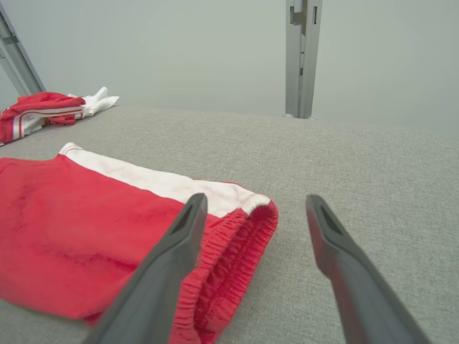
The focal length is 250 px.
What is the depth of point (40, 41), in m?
0.855
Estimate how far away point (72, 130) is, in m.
0.443
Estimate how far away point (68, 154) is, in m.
0.315
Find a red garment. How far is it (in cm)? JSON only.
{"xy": [3, 126], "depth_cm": 42.7}
